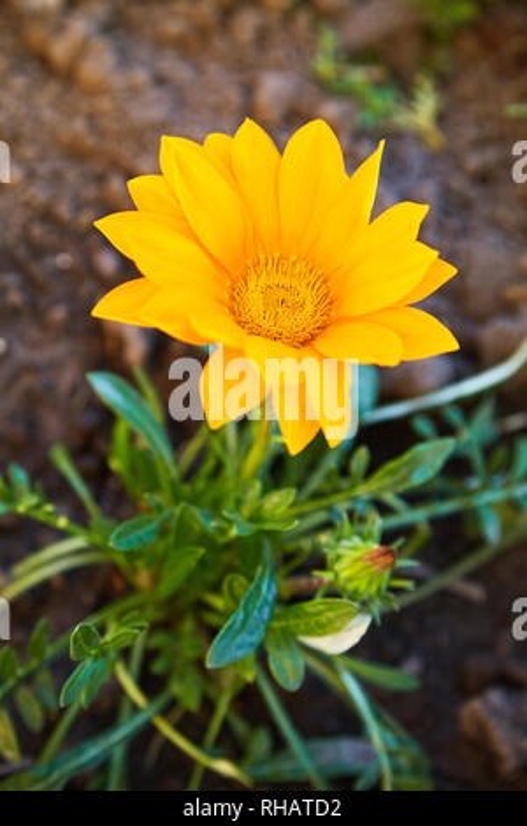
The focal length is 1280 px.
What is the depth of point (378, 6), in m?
0.45
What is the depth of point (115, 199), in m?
0.39
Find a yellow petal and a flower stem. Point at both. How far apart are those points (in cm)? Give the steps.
Yellow petal: pixel (308, 185), depth ≈ 27.7 cm
Flower stem: pixel (176, 735), depth ≈ 31.7 cm
Gap in the image plane ≈ 13.3 cm
Depth gap = 31.7 - 27.7 = 4.0 cm
Total distance = √(gap in the image plane² + depth gap²) = √(13.3² + 4.0²) = 13.9 cm
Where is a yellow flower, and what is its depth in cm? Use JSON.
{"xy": [276, 264], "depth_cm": 28.8}
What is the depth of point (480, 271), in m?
0.40
